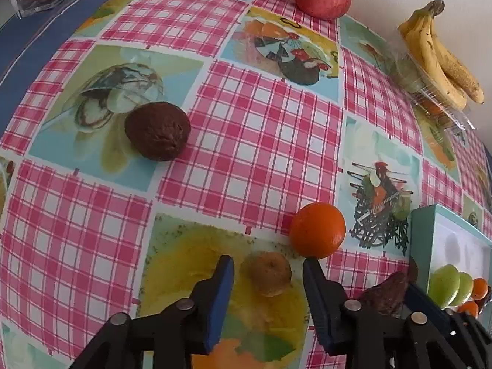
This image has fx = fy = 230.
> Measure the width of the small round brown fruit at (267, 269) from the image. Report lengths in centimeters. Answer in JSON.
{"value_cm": 2.4}
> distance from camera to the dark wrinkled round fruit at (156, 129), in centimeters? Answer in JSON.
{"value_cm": 10.8}
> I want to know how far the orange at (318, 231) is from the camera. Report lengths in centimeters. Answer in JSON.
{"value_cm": 12.5}
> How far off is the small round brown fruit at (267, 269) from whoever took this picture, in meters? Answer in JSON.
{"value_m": 0.123}
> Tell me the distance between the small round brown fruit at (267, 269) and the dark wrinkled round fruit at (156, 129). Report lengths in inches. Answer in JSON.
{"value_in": 3.9}
